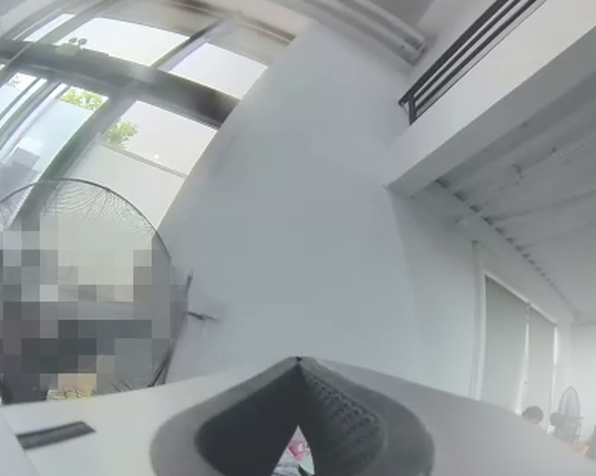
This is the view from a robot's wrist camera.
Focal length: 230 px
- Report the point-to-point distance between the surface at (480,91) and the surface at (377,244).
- 1.12 m.
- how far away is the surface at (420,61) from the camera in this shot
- 2.55 m.
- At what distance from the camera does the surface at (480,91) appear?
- 0.99 m.
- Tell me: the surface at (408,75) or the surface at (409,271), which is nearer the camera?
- The surface at (409,271).
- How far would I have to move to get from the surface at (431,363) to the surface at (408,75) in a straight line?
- 3.51 m.
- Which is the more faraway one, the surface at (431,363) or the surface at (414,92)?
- The surface at (414,92).
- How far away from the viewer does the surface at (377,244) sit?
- 1.41 m.
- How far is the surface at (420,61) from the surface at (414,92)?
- 1.12 m.
